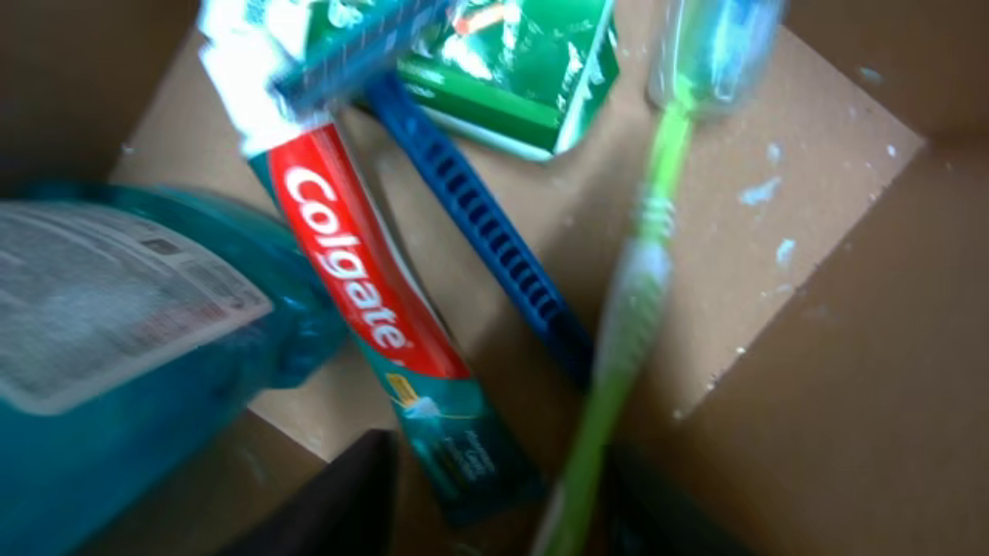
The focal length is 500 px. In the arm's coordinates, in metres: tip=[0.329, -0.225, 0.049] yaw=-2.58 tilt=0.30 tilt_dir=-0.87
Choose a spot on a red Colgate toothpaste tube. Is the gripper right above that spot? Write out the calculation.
Red Colgate toothpaste tube: pixel (482, 473)
Spot straight below the gripper: (501, 364)
Error right in the picture ≈ -0.005 m
Error up in the picture ≈ -0.024 m
Picture right, in the arm's axes = (cos(yaw), sin(yaw)) = (cos(-2.58), sin(-2.58)) = (-0.846, -0.533)
Picture up, in the arm's axes = (-sin(yaw), cos(yaw)) = (0.533, -0.846)
Move = error right × picture right + error up × picture up = -0.005 × (-0.846, -0.533) + (-0.024) × (0.533, -0.846) = (-0.009, 0.023) m
New position = tip + move = (0.329, -0.225) + (-0.009, 0.023) = (0.320, -0.202) m
Length of the move = √((-0.009)² + 0.023²) = 0.025 m
Lined up (within 0.02 m)? 0.025 ≥ 0.02, so no
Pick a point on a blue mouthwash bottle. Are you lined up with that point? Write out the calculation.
Blue mouthwash bottle: pixel (170, 315)
Spot straight below the gripper: (501, 364)
Error right in the picture ≈ -0.054 m
Error up in the picture ≈ 0.029 m
Picture right, in the arm's axes = (cos(yaw), sin(yaw)) = (cos(-2.58), sin(-2.58)) = (-0.846, -0.533)
Picture up, in the arm's axes = (-sin(yaw), cos(yaw)) = (0.533, -0.846)
Move = error right × picture right + error up × picture up = -0.054 × (-0.846, -0.533) + 0.029 × (0.533, -0.846) = (0.061, 0.004) m
New position = tip + move = (0.329, -0.225) + (0.061, 0.004) = (0.390, -0.221) m
Length of the move = √(0.061² + 0.004²) = 0.061 m
Lined up (within 0.02 m)? 0.061 ≥ 0.02, so no
